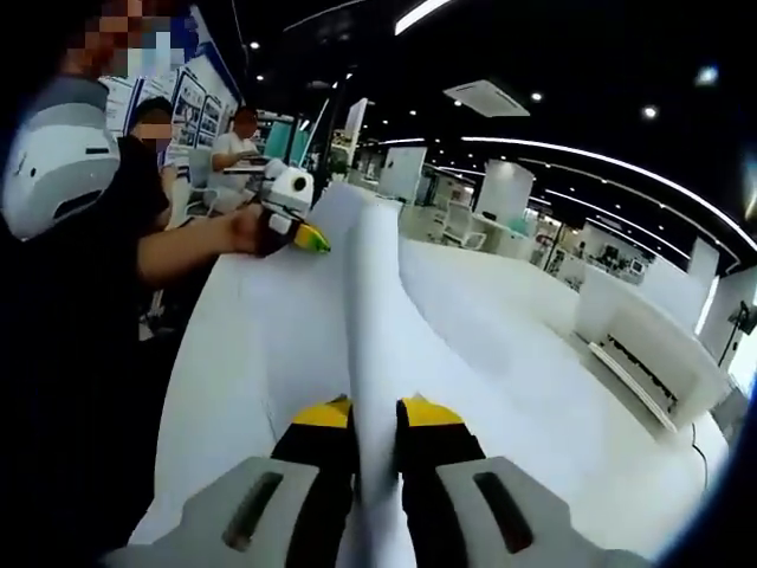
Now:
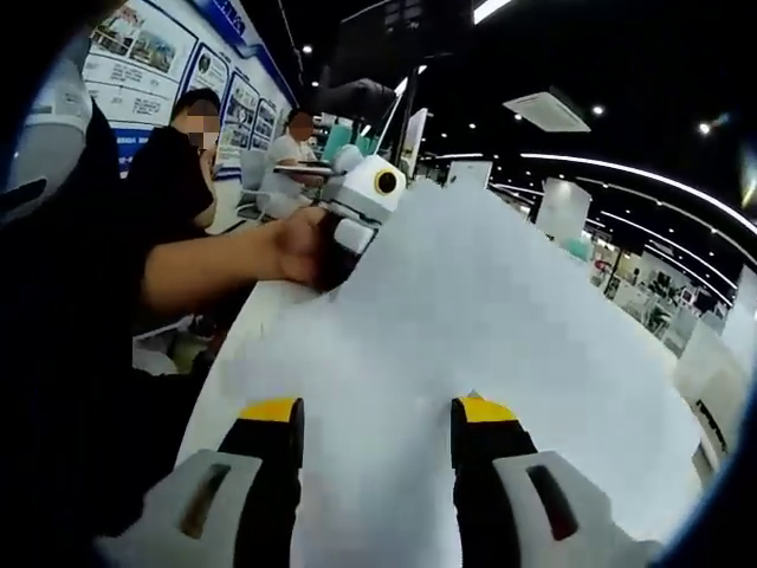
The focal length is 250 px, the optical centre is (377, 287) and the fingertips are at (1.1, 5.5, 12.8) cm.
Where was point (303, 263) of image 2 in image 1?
[251, 240]
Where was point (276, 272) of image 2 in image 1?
[232, 247]
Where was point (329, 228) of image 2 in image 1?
[265, 220]
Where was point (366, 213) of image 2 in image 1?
[288, 205]
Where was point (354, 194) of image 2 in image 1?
[279, 195]
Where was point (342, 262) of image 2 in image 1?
[276, 239]
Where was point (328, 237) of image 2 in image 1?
[264, 226]
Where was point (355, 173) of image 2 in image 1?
[279, 180]
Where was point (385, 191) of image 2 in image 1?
[298, 190]
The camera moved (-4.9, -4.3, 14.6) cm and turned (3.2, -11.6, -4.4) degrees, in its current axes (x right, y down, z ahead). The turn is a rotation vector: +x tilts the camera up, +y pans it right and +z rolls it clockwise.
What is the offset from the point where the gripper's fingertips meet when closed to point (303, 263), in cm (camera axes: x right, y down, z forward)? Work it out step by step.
Same point in image 1: (251, 240)
Lens distortion: too large to triangulate
Estimated depth: about 26.1 cm
Right of the camera: about -8.0 cm
Down from the camera: about -2.7 cm
From the fingertips = (right, down, depth) - fingertips = (-8.0, -2.7, 26.1) - (1.1, 5.5, 12.8) = (-9.1, -8.2, 13.3) cm
If I closed now, would that point be between the fingertips? no
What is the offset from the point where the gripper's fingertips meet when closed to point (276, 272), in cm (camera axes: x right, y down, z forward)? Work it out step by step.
Same point in image 1: (232, 247)
Lens distortion: too large to triangulate
Estimated depth: about 26.6 cm
Right of the camera: about -11.5 cm
Down from the camera: about -1.7 cm
From the fingertips = (right, down, depth) - fingertips = (-11.5, -1.7, 26.6) - (1.1, 5.5, 12.8) = (-12.6, -7.2, 13.8) cm
If I closed now, would that point be between the fingertips? no
